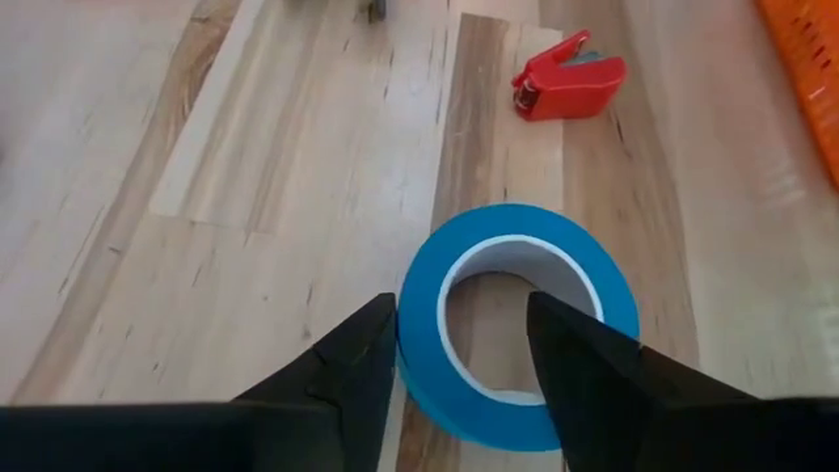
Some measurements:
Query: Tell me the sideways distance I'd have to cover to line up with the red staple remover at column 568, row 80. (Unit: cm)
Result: right by 3.5 centimetres
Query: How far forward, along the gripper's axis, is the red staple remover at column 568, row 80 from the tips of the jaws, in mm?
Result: 51 millimetres
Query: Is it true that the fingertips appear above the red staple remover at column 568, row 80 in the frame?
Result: no
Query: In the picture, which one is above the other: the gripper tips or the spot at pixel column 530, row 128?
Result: the spot at pixel column 530, row 128
